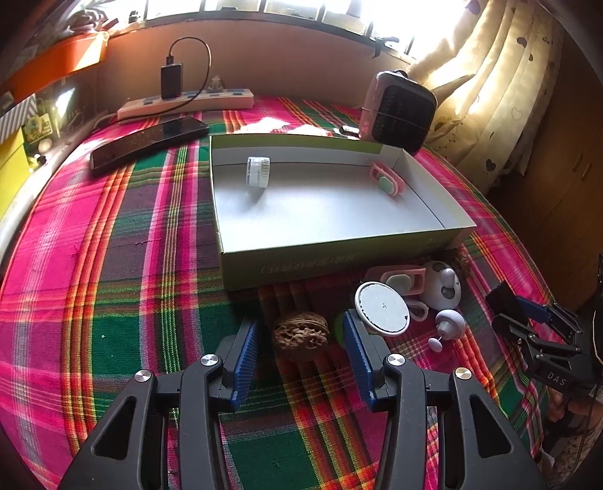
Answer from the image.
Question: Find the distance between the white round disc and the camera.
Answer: It's roughly 11.2 centimetres from the lens.

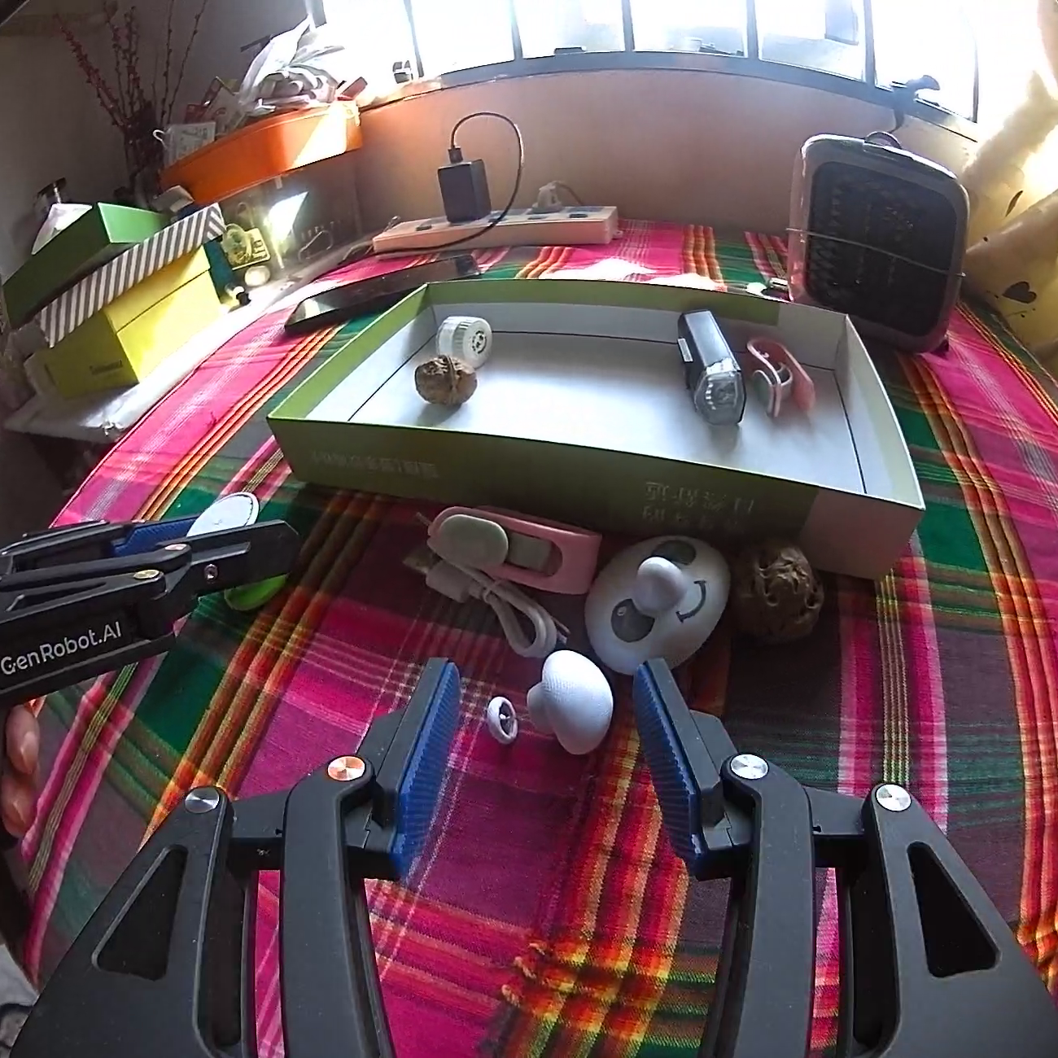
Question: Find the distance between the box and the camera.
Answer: It's roughly 18.3 centimetres from the lens.

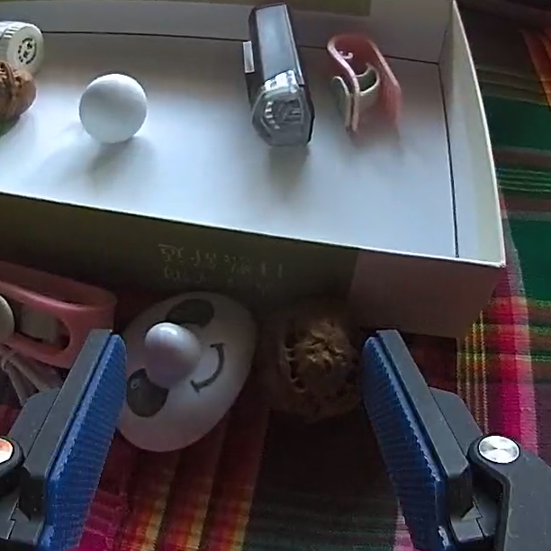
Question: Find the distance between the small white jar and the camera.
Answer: It's roughly 22.8 centimetres from the lens.

